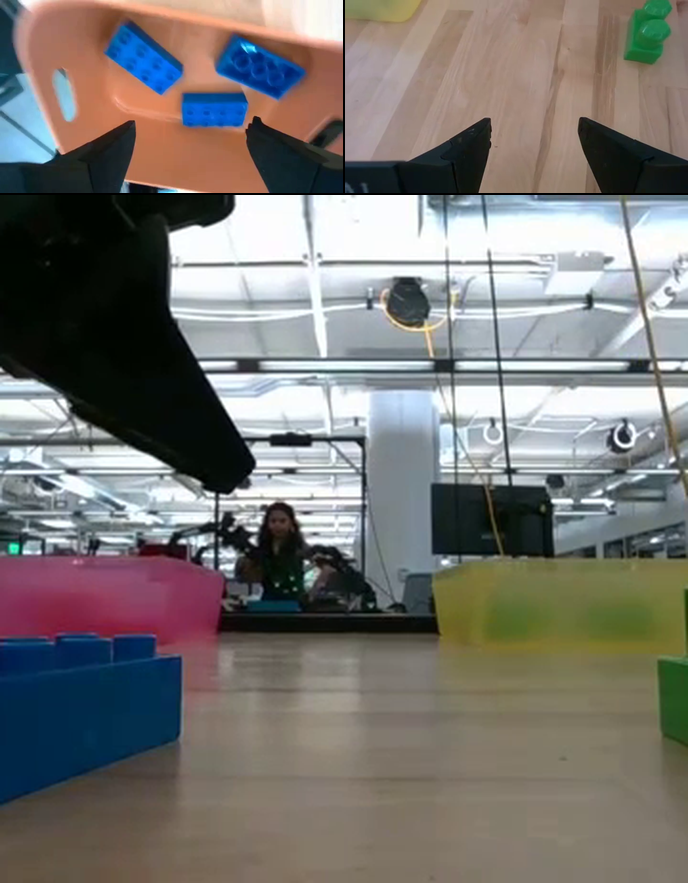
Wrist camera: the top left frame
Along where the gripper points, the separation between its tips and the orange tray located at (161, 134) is 68 mm.
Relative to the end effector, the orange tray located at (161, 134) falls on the left.
